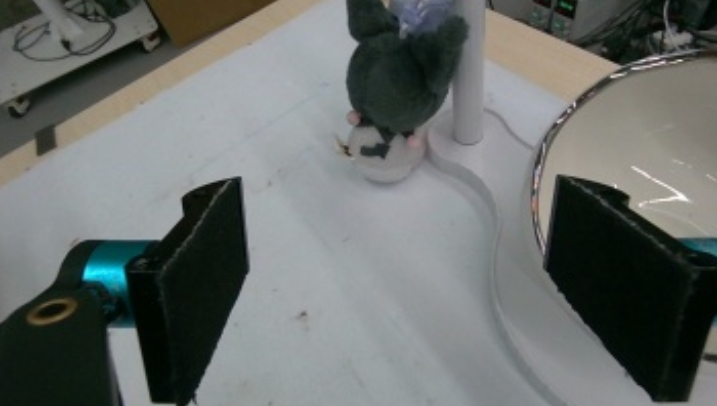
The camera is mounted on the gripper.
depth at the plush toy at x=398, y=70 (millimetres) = 246
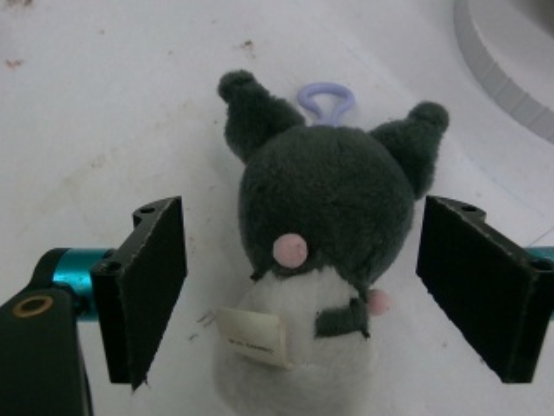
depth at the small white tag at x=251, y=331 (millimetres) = 78
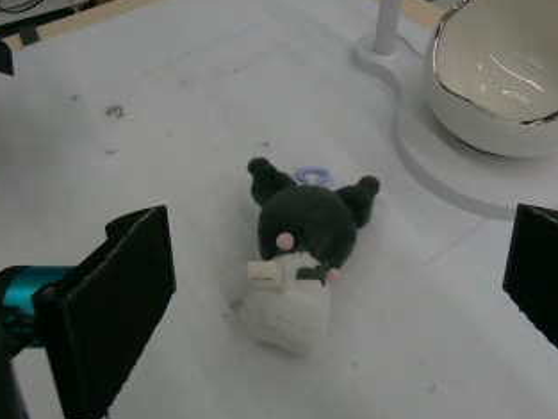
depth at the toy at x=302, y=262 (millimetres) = 208
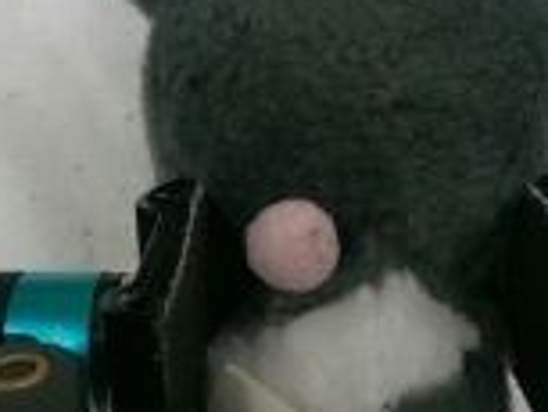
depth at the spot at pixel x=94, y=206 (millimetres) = 157
